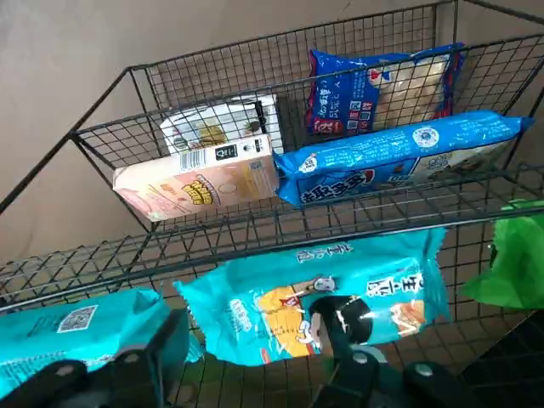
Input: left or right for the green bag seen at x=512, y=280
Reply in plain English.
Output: Horizontally, the green bag seen at x=512, y=280 is offset from the gripper to the right.
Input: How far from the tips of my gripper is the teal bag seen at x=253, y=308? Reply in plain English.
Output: The straight-line distance between the gripper tips and the teal bag seen at x=253, y=308 is 1.6 cm.
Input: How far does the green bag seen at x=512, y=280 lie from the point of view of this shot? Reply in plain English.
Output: The camera is separated from the green bag seen at x=512, y=280 by 14.5 cm.
